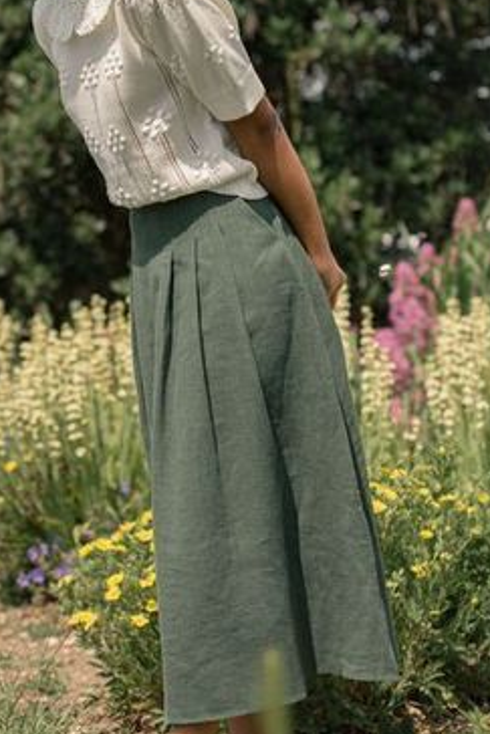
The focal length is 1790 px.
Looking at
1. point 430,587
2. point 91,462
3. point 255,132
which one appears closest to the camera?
point 255,132

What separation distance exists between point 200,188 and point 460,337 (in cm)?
266

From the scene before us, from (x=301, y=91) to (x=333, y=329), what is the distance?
5680mm

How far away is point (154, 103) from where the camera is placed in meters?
3.18

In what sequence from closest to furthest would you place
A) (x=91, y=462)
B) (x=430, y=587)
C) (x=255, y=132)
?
(x=255, y=132)
(x=430, y=587)
(x=91, y=462)

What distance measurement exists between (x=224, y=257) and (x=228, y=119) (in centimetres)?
24

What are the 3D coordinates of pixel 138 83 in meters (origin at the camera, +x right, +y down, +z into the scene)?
(-0.19, -0.50, 3.16)

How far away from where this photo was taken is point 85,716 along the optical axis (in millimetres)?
4368

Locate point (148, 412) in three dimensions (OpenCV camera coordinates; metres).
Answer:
(-0.18, 0.08, 3.35)

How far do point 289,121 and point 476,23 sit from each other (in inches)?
50.3

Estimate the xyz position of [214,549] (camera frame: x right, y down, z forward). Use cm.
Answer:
(-5, 32, 318)

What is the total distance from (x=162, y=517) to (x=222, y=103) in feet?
2.46

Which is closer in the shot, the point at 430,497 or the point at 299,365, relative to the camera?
the point at 299,365

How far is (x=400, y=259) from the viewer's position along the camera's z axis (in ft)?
28.7

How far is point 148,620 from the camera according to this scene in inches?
160

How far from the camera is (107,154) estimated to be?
10.6ft

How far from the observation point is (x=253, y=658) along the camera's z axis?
3.17m

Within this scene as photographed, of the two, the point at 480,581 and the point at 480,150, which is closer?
the point at 480,581

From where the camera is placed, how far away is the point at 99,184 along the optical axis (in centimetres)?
917

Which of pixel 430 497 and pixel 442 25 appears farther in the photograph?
pixel 442 25

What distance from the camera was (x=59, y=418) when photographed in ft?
20.1

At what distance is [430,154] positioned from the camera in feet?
29.1

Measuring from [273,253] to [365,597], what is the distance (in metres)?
0.64
